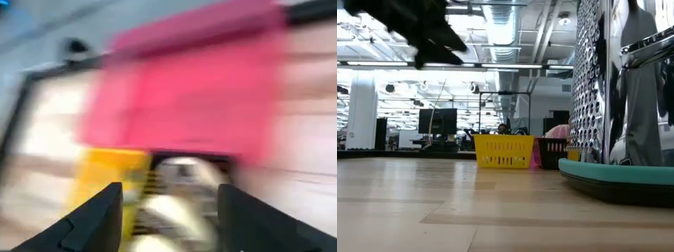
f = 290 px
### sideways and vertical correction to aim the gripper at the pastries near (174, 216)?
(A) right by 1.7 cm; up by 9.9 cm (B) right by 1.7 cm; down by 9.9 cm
(B)

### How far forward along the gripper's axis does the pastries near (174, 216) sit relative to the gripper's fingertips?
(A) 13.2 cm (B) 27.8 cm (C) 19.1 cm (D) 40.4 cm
(A)

